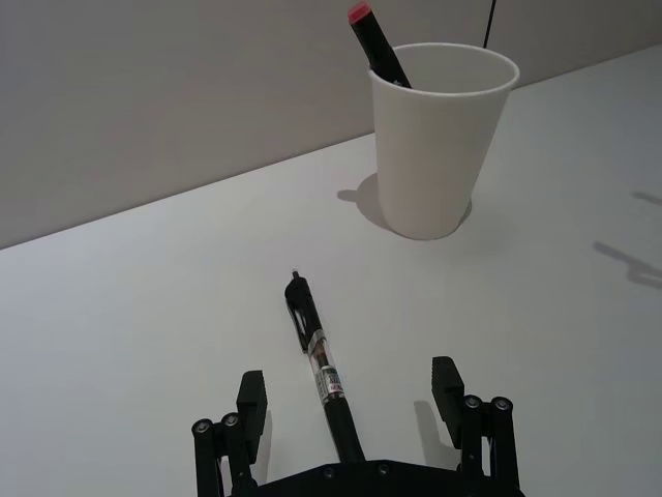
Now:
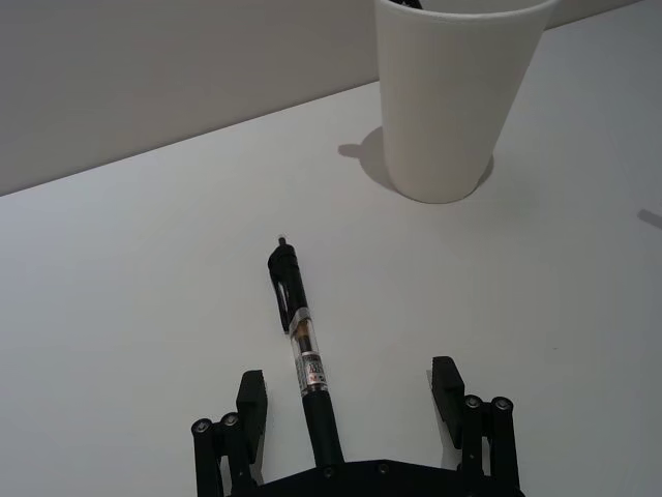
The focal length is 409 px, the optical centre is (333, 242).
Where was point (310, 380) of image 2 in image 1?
[330, 389]
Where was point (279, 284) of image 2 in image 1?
[295, 310]
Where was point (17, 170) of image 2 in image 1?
[53, 216]
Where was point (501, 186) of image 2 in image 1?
[478, 224]
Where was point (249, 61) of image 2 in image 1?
[259, 120]
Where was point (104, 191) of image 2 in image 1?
[134, 233]
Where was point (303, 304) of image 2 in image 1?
[318, 327]
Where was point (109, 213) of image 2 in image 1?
[140, 253]
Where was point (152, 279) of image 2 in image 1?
[184, 309]
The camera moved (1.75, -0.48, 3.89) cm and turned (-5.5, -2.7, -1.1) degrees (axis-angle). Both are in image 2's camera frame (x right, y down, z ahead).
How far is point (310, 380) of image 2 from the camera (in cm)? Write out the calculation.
Same point in image 1: (330, 389)
Lens distortion: small
Corrected for the turn = (330, 389) rotated by (5.5, 2.7, 1.1) degrees = (347, 346)
Disparity in x = 347 - 310 = 37 px
Pixels from centre = 347 - 333 = 14 px
Depth = (focal length × move right - pixels from centre × move ahead) / disparity = (409 × 1.75 - 14 × 3.89) / 37 = (715.75 - 54.46) / 37 = 661.29 / 37 = 17.9 cm
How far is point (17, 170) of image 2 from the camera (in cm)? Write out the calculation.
Same point in image 1: (53, 216)
Lens distortion: small
Corrected for the turn = (53, 216) rotated by (5.5, 2.7, 1.1) degrees = (78, 172)
Disparity in x = 78 - 17 = 61 px
Pixels from centre = 78 - 333 = -255 px
Depth = (focal length × move right - pixels from centre × move ahead) / disparity = (409 × 1.75 - (-255) × 3.89) / 61 = (715.75 - (-991.95)) / 61 = 1707.7 / 61 = 28.0 cm
